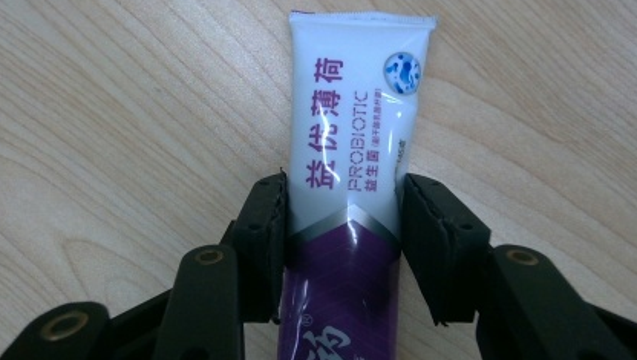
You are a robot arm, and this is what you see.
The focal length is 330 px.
Q1. Find the distance between the white-and-purple plastic tube at (345, 186) and the surface at (447, 140). Roughly is fine. Say it as you would aloud.
A1. four centimetres

Q2. From the camera, how far is the white-and-purple plastic tube at (345, 186)? Roughly is fine. Say it as you would aloud.
A2. nine centimetres

Q3. Depth of the surface at (481, 282) from the viewer? Roughly is fine. Say it as you would aloud.
A3. seven centimetres

Q4. Compute the depth of the surface at (599, 210) in camera coordinates. Roughly is fine. Say it as you would aloud.
A4. eleven centimetres

